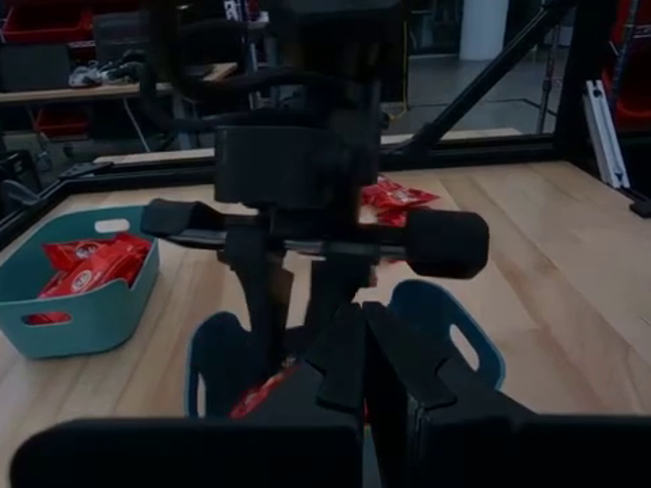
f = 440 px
Question: distance camera the spot at pixel 134,102
In meters, please. Just the number.
Answer: 2.52

Question: Camera-to-spot at pixel 307,400 range? In meters, please. Just the number.
Answer: 0.06

Question: Does the gap between the lens and the spot at pixel 57,48 exceed 4 m?
Answer: no

Question: Between the spot at pixel 609,259 and the spot at pixel 507,119, which is nearer the lens?
Answer: spot at pixel 609,259

Question: Which one is closer to the lens, the spot at pixel 220,274 or the spot at pixel 54,128, in this image?
Answer: spot at pixel 220,274

Question: Roughly how far is the spot at pixel 57,48 from the spot at pixel 307,400 in the actual scene? In meters, please. Just the number.
Answer: 2.80

